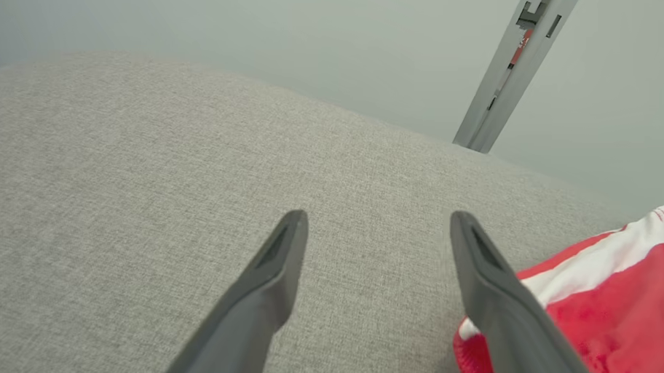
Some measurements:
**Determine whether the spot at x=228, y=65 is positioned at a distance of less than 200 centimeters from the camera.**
Yes

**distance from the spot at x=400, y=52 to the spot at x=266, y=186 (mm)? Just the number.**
456

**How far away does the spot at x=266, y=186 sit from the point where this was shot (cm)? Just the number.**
24

